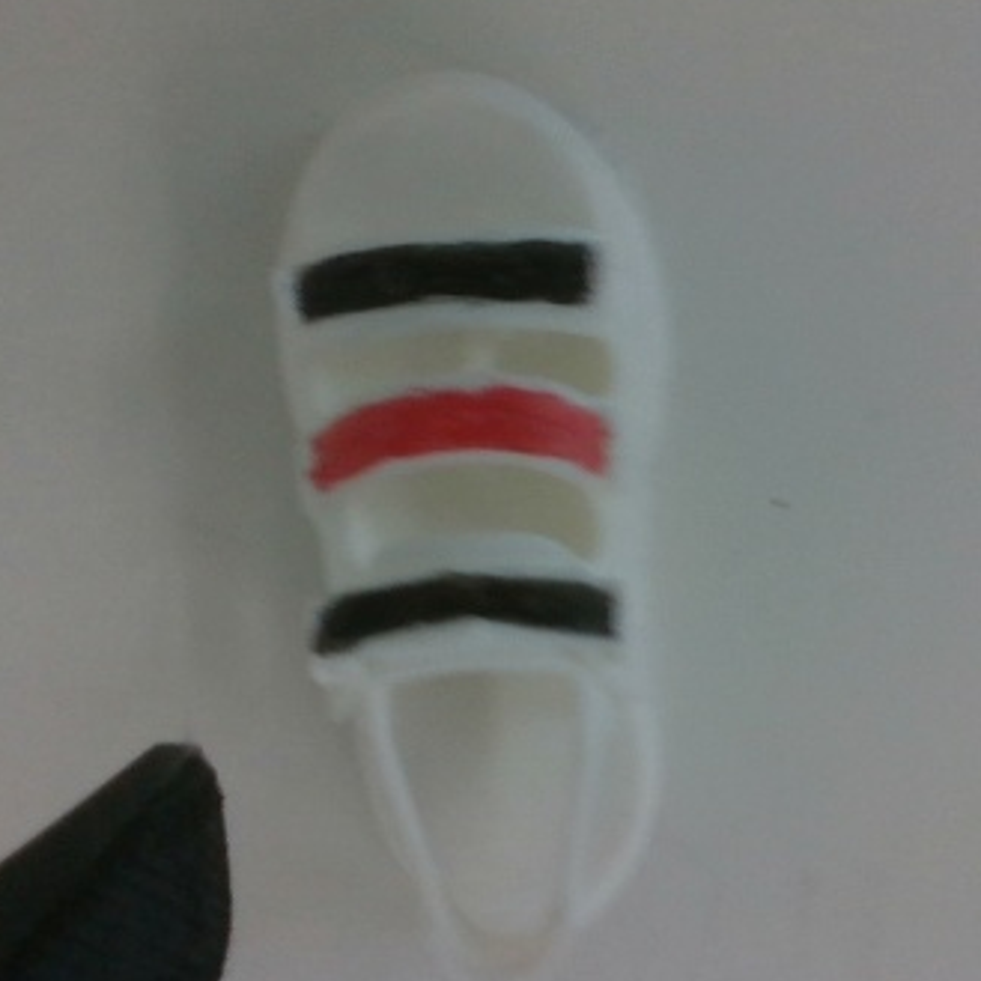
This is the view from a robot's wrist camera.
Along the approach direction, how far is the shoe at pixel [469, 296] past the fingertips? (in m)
about 0.093 meters
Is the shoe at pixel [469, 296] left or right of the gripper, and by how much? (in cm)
1.9 centimeters to the left
